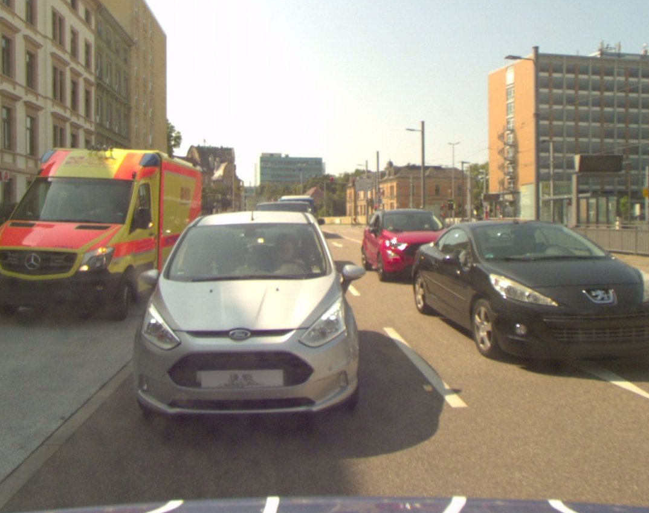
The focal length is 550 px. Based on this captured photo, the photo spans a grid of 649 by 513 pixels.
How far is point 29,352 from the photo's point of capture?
6365 mm

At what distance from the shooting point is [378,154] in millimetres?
64267

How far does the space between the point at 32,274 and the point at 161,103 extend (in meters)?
55.4

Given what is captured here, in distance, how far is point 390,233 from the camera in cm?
1277

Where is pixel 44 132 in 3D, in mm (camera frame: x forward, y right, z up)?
(29128, -15870, 6918)

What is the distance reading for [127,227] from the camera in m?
7.96

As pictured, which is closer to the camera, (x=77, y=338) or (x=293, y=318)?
(x=293, y=318)

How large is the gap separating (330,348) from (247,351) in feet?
2.07

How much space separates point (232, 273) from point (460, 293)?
254cm

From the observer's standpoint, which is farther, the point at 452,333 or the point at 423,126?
the point at 423,126

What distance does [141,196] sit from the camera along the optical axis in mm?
9028

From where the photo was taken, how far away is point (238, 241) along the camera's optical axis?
5.23 m

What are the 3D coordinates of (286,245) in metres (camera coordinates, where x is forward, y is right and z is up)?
(5.26, -0.40, 0.11)

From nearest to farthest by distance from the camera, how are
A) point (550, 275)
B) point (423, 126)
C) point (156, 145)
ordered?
point (550, 275) < point (423, 126) < point (156, 145)

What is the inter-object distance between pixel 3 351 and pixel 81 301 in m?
1.08

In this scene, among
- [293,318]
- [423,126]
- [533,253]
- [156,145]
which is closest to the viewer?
[293,318]

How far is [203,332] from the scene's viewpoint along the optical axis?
3849mm

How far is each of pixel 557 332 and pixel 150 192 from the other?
21.6 ft

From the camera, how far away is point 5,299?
684 cm

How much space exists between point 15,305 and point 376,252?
7.96 metres

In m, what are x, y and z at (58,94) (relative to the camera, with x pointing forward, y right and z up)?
(30.68, -15.89, 9.56)

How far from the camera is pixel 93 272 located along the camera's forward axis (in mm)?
7230

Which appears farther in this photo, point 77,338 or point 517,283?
point 77,338
